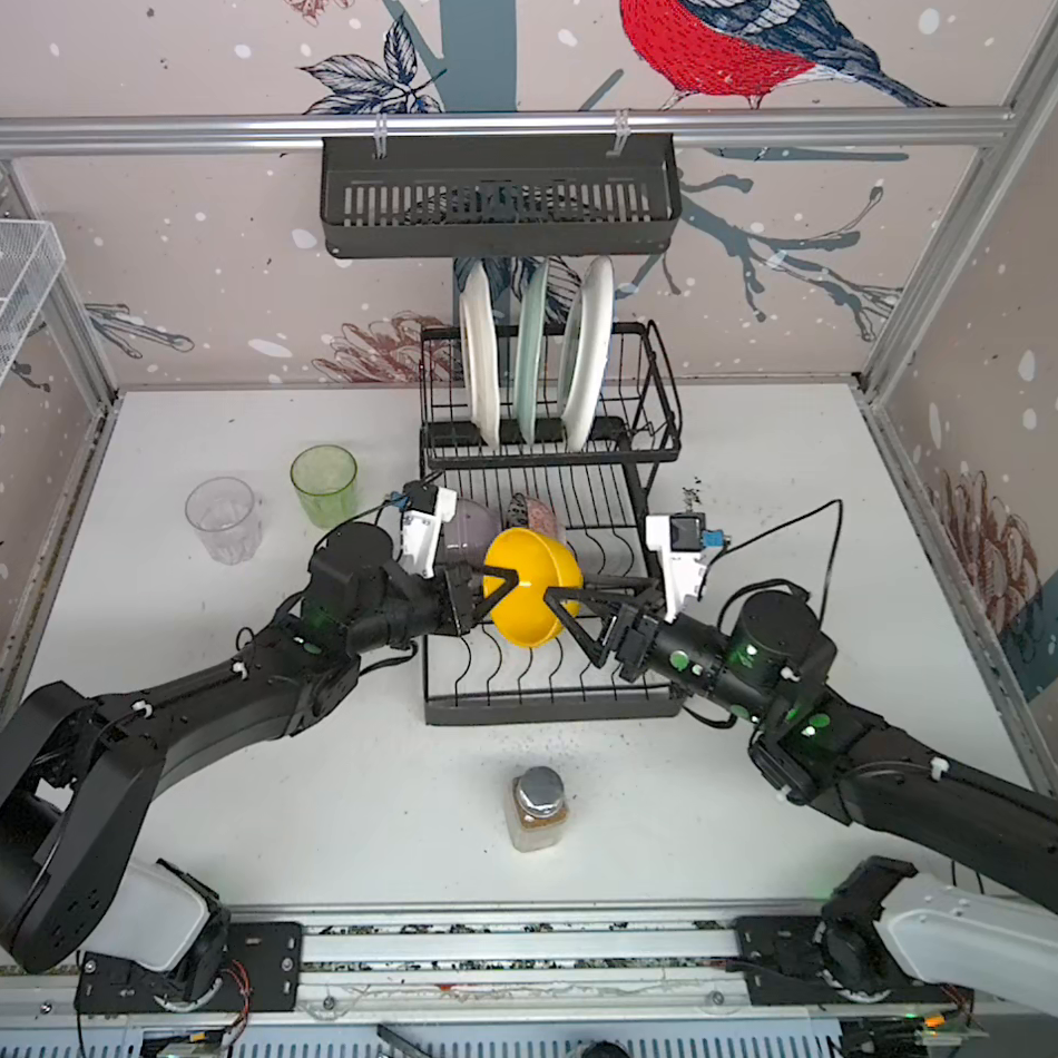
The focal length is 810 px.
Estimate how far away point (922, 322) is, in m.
1.16
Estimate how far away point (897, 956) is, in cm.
62.4
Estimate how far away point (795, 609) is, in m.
0.62
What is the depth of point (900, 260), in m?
1.11
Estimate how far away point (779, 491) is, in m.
1.11
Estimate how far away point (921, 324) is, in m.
1.16
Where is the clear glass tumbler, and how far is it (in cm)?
(223, 510), 104.9 cm
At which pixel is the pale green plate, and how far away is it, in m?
(531, 329), 0.777 m
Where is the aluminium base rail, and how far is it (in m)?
(594, 962), 0.761 m
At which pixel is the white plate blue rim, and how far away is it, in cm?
(587, 362), 77.0 cm
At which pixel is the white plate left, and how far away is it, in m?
(474, 309), 0.787 m
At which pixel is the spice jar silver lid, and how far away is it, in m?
(539, 814), 0.734 m
